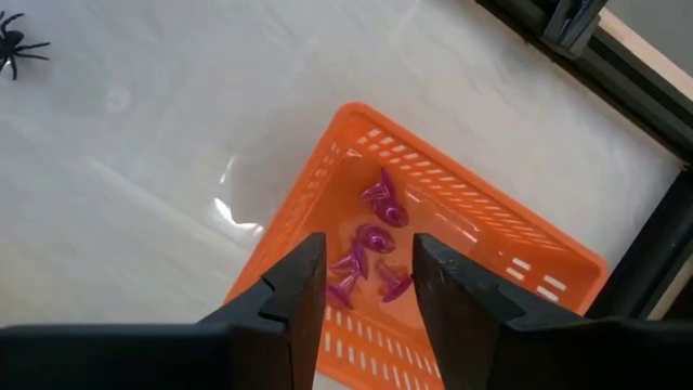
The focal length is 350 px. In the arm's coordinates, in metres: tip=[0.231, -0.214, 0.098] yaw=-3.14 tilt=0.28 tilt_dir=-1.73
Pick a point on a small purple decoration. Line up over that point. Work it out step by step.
Small purple decoration: pixel (376, 238)
Where the gripper would land: (354, 210)
Offset right in the image ≈ 0.013 m
Offset up in the image ≈ -0.017 m
Image right, in the arm's axes = (cos(yaw), sin(yaw)) = (cos(-3.14), sin(-3.14)) = (-1.000, -0.002)
Image up, in the arm's axes = (-sin(yaw), cos(yaw)) = (0.002, -1.000)
Move = offset right × image right + offset up × image up = 0.013 × (-1.000, -0.002) + (-0.017) × (0.002, -1.000) = (-0.013, 0.017) m
Goal = tip + move = (0.231, -0.214) + (-0.013, 0.017) = (0.218, -0.197) m
Length of the move = √((-0.013)² + 0.017²) = 0.021 m
Lined up before the move (within 0.02 m)? 0.021 ≥ 0.02, so no
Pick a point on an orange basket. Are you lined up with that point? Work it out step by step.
Orange basket: pixel (376, 353)
Where the gripper would land: (354, 210)
Offset right in the image ≈ 0.011 m
Offset up in the image ≈ -0.075 m
Image right, in the arm's axes = (cos(yaw), sin(yaw)) = (cos(-3.14), sin(-3.14)) = (-1.000, -0.002)
Image up, in the arm's axes = (-sin(yaw), cos(yaw)) = (0.002, -1.000)
Move = offset right × image right + offset up × image up = 0.011 × (-1.000, -0.002) + (-0.075) × (0.002, -1.000) = (-0.011, 0.075) m
Goal = tip + move = (0.231, -0.214) + (-0.011, 0.075) = (0.220, -0.139) m
Length of the move = √((-0.011)² + 0.075²) = 0.076 m
Lined up (within 0.02 m)? 0.076 ≥ 0.02, so no
